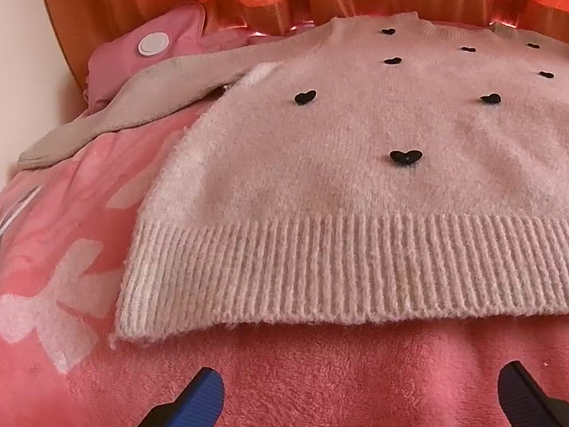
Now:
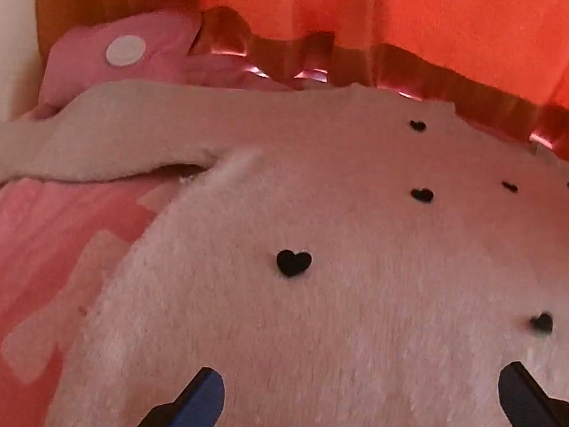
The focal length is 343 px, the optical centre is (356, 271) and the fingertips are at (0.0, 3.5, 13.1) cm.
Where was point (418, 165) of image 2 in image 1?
[389, 49]
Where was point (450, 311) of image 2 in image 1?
[414, 102]
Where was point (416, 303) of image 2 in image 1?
[388, 102]
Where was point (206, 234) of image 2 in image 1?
[247, 104]
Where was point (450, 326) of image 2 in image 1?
[414, 106]
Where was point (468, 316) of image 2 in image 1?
[429, 102]
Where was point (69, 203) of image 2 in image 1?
[144, 133]
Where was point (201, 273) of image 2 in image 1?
[248, 117]
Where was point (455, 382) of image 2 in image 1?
[420, 124]
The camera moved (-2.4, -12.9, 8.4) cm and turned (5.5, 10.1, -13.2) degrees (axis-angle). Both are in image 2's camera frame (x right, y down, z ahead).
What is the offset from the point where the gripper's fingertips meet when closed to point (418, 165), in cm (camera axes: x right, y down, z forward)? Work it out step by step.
Match in image 1: (389, 49)
Lens distortion: too large to triangulate
Depth: about 29.8 cm
Right of the camera: about 5.7 cm
Down from the camera: about -9.7 cm
Offset = (right, down, depth) - fingertips = (5.7, -9.7, 29.8) - (0.0, 3.5, 13.1) = (5.7, -13.2, 16.7) cm
Between the fingers? no
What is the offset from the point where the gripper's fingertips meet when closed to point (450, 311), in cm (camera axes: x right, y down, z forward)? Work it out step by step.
Match in image 1: (414, 102)
Lens distortion: too large to triangulate
Depth: about 18.9 cm
Right of the camera: about 5.4 cm
Down from the camera: about 2.3 cm
Offset = (right, down, depth) - fingertips = (5.4, 2.3, 18.9) - (0.0, 3.5, 13.1) = (5.4, -1.2, 5.8) cm
Between the fingers? no
